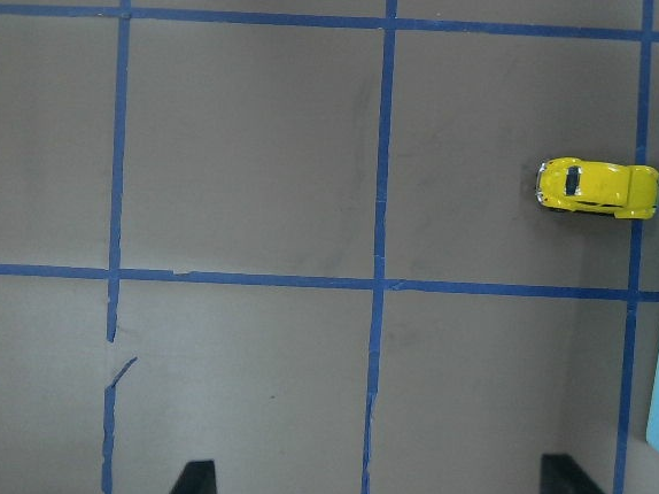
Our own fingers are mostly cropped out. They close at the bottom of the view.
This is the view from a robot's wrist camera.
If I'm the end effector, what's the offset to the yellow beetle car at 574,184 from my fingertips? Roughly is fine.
right by 196 millimetres, then up by 110 millimetres, then forward by 315 millimetres
